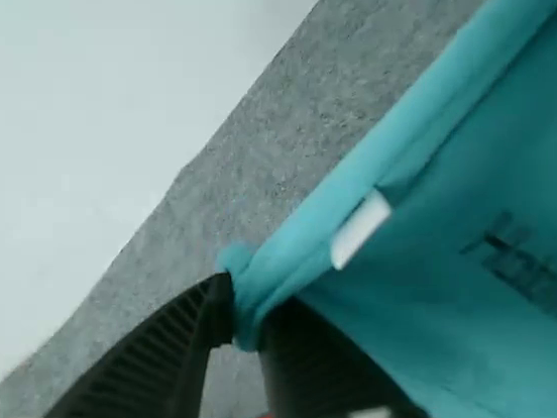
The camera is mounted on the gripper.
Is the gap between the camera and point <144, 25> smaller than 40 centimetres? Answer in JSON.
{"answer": true}

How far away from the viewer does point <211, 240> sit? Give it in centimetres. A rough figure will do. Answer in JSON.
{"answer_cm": 37}

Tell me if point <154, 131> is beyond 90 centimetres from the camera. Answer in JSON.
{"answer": false}

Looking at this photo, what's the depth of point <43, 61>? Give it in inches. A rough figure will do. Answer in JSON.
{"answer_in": 12}

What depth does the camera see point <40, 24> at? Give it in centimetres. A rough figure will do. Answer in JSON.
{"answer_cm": 28}

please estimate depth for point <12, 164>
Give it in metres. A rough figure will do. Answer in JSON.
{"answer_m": 0.32}

